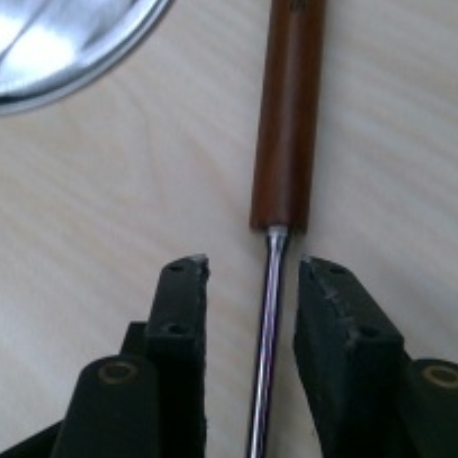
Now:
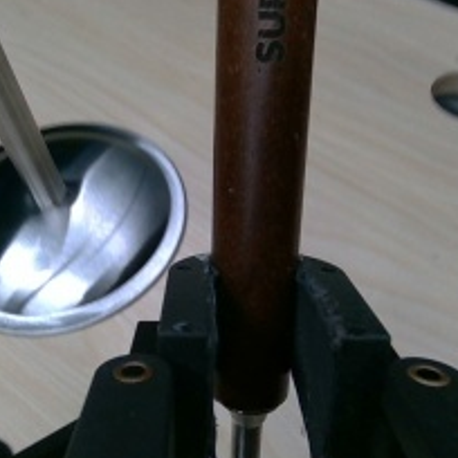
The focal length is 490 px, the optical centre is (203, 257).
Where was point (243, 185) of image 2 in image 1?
moved
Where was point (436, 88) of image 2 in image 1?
out of view
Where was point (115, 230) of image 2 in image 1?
out of view
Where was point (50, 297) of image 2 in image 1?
[16, 66]
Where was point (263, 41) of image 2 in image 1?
moved
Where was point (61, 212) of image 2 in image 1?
out of view
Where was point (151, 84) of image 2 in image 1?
out of view
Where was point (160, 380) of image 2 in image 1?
on the gripper
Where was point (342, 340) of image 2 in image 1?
on the gripper
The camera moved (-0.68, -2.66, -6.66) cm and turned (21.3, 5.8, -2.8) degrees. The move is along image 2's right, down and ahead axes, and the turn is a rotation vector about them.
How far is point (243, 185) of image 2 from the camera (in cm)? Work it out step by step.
Match in image 1: it moved, so can't triangulate
Estimated depth ≈ 8.6 cm
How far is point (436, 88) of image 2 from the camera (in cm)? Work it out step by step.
Match in image 1: out of view, so can't triangulate
Estimated depth ≈ 32.0 cm
